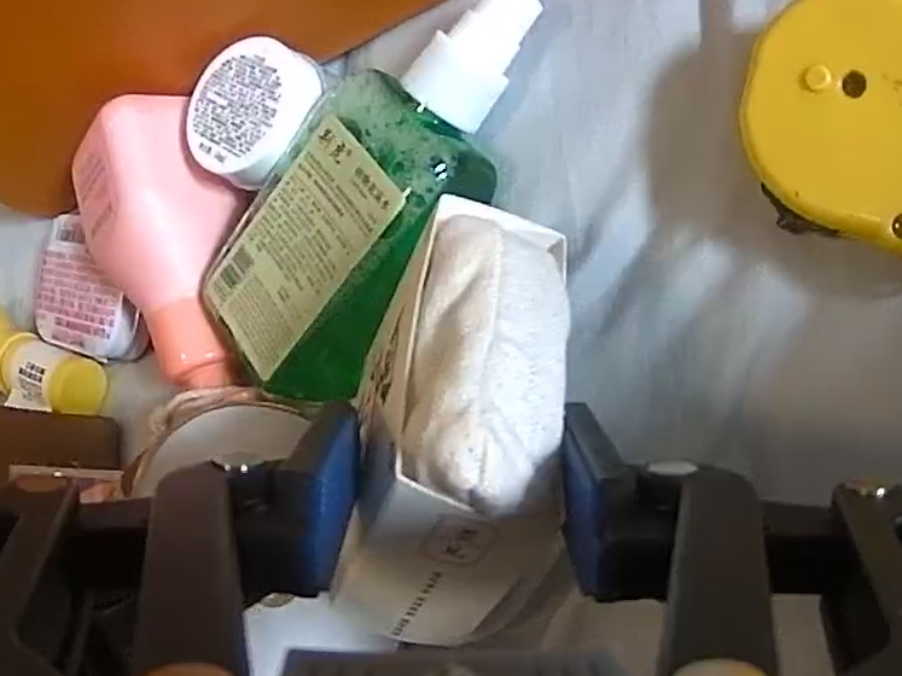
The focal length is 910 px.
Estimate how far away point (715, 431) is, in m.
0.176
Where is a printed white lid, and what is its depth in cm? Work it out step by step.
Location: (261, 91)
Opposite edges: (207, 171), (287, 45)
Size in pixels = √((287 − 207)² + (171 − 45)²) = 149 px
Actual size ≈ 3.9 cm
Depth = focal length × actual size ÷ size in pixels = 910 × 3.9 ÷ 149 = 23.8 cm
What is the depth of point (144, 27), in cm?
23.2
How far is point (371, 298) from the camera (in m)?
0.204
